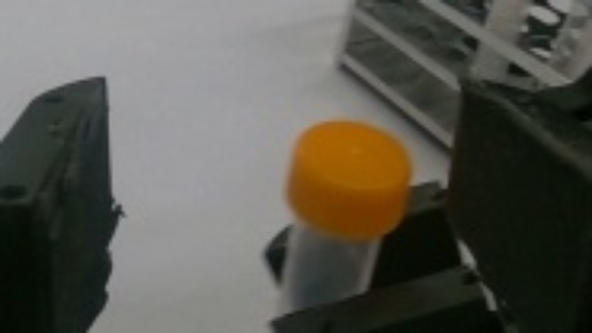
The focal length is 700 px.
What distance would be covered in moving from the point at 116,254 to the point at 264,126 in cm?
11.7

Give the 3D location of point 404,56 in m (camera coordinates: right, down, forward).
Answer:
(0.058, -0.061, 0.389)

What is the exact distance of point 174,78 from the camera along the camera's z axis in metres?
0.376

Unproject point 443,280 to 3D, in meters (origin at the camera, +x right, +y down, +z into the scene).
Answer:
(0.026, 0.020, 0.131)

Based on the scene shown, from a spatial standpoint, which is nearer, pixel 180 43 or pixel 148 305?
pixel 148 305

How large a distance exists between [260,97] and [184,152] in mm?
66

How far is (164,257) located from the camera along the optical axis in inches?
10.98

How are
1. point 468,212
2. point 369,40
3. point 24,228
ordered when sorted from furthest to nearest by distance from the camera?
point 369,40
point 468,212
point 24,228

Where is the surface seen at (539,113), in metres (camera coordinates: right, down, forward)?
(0.031, -0.007, 0.094)

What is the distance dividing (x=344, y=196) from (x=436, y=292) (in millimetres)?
27

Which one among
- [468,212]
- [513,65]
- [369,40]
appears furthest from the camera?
[369,40]

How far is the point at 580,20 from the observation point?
0.323 metres

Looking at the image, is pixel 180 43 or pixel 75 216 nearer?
pixel 75 216

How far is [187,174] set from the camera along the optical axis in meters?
0.320

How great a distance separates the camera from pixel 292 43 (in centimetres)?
43.1

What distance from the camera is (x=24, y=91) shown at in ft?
1.120

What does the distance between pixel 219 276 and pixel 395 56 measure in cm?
17.7

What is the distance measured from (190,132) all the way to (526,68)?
165 mm

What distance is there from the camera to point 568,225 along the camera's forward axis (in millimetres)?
81

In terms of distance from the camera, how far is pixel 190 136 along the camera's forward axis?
1.122 feet

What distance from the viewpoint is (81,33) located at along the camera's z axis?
0.394 meters

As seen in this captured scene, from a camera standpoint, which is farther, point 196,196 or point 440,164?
point 440,164

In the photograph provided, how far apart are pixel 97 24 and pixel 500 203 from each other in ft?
1.160
